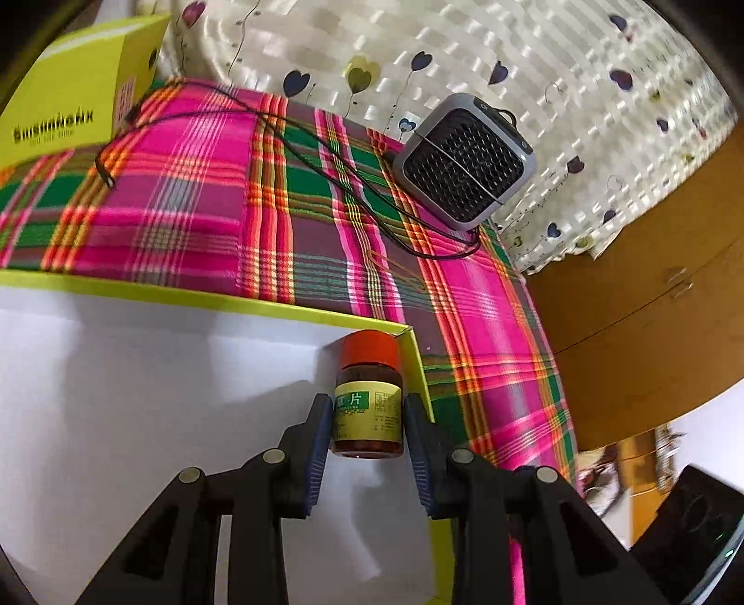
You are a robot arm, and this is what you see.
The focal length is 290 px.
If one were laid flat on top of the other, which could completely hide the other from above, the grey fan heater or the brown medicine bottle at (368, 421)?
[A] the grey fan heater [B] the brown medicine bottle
[A] the grey fan heater
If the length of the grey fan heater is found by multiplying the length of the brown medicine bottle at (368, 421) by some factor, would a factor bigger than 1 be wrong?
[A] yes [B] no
[B] no
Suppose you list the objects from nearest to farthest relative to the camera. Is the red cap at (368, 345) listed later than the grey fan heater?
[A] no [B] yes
[A] no
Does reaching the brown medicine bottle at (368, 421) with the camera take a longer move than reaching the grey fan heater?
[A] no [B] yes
[A] no
